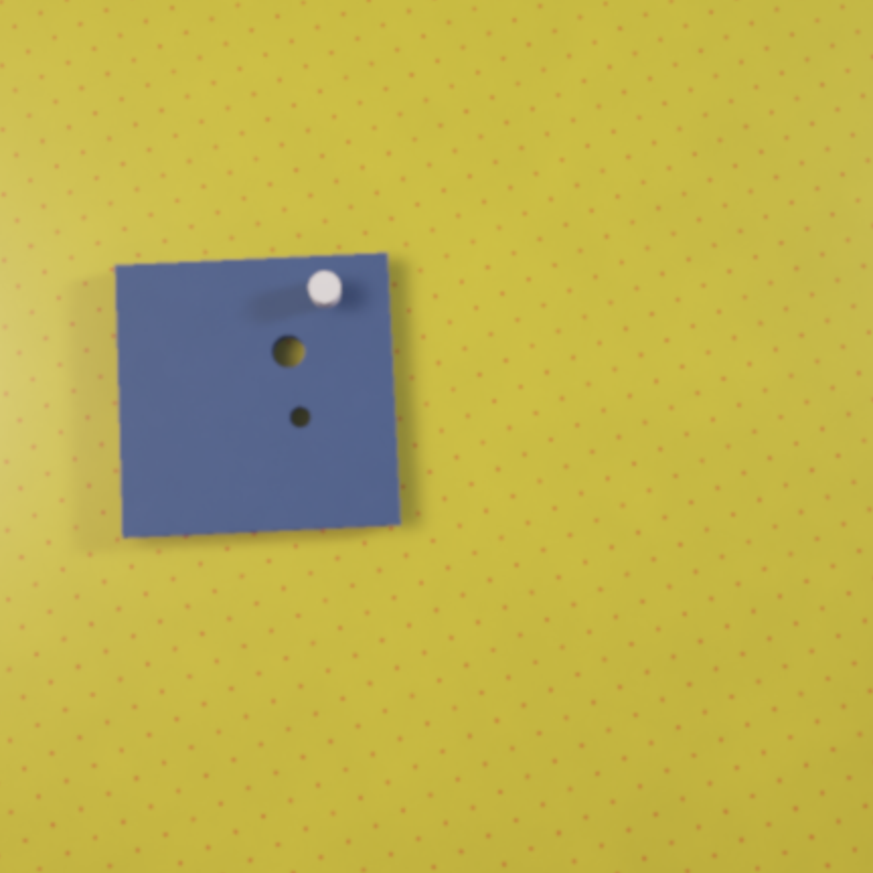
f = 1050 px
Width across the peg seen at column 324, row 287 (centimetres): 1.1 cm
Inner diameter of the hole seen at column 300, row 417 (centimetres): 0.8 cm
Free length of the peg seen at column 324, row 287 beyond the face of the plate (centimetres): 1.2 cm
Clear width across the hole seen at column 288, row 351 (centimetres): 1.2 cm
